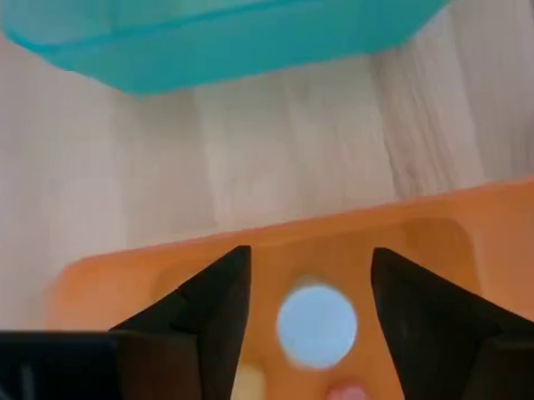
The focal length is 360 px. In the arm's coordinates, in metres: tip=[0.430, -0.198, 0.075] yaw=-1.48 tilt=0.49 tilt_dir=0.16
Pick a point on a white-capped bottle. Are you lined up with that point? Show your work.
White-capped bottle: pixel (317, 326)
Where the gripper would land: (306, 261)
Offset right in the picture ≈ 0.002 m
Offset up in the picture ≈ -0.020 m
Picture right, in the arm's axes = (cos(yaw), sin(yaw)) = (cos(-1.48), sin(-1.48)) = (0.091, -0.996)
Picture up, in the arm's axes = (-sin(yaw), cos(yaw)) = (0.996, 0.091)
Move = offset right × picture right + offset up × picture up = 0.002 × (0.091, -0.996) + (-0.020) × (0.996, 0.091) = (-0.020, -0.004) m
Goal = tip + move = (0.430, -0.198) + (-0.020, -0.004) = (0.410, -0.202) m
Length of the move = √((-0.020)² + (-0.004)²) = 0.02040 m
Lined up (within 0.02 m)? 0.02040 ≥ 0.02, so no
